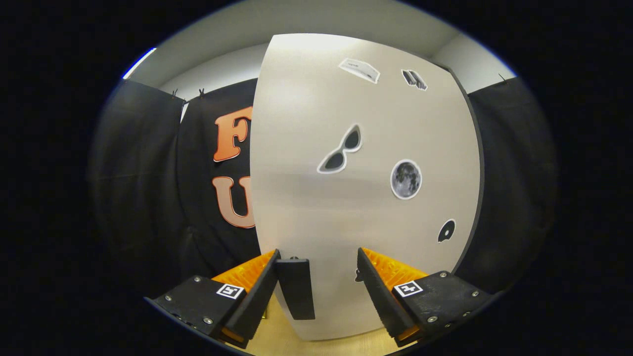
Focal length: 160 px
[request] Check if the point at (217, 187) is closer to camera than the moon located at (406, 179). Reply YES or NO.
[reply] NO.
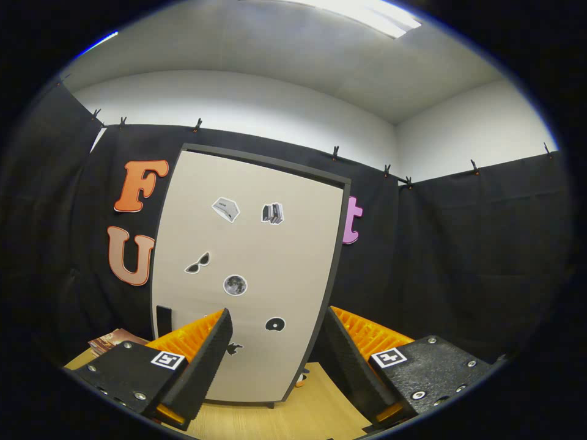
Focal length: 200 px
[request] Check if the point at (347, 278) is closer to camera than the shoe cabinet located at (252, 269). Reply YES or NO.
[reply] NO.
